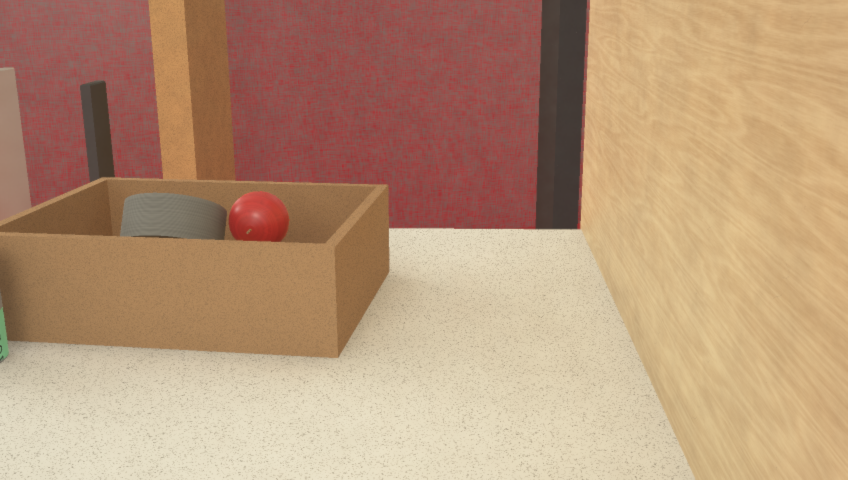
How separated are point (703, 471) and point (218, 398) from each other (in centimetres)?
44.3

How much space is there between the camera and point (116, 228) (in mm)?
1271

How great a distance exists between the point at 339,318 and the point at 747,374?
470 millimetres

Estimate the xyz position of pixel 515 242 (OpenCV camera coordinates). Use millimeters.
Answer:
(138, 4, 1388)

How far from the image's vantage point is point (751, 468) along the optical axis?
0.585 m

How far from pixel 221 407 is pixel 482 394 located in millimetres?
245

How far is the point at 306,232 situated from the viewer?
1232 millimetres

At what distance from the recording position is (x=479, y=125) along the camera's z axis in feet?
13.775

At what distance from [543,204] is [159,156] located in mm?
1824

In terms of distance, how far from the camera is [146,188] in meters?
1.248

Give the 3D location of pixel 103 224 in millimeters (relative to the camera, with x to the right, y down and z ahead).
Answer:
(-435, -21, 1247)

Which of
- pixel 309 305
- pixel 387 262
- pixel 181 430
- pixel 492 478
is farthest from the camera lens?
pixel 387 262

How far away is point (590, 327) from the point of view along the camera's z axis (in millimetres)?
1046

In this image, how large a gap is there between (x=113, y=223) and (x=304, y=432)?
1.960 ft

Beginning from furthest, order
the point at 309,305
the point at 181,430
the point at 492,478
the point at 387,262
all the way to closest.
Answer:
the point at 387,262
the point at 309,305
the point at 181,430
the point at 492,478

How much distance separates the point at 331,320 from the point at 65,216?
1.384 ft

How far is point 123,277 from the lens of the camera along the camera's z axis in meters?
0.969

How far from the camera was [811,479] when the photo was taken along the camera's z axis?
48.4 cm

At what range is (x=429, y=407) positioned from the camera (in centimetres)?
85.2

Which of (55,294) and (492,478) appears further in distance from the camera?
(55,294)

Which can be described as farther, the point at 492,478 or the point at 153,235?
the point at 153,235

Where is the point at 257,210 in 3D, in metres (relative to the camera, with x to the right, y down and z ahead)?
(-0.185, -0.033, 1.024)
